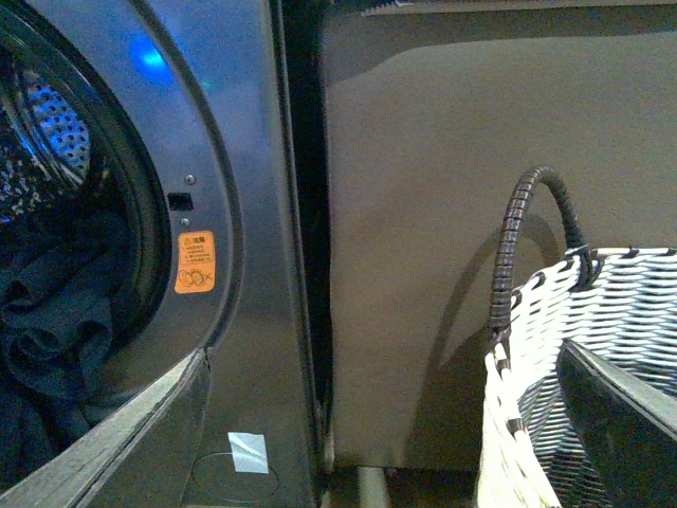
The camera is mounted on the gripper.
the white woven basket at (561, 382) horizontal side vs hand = right
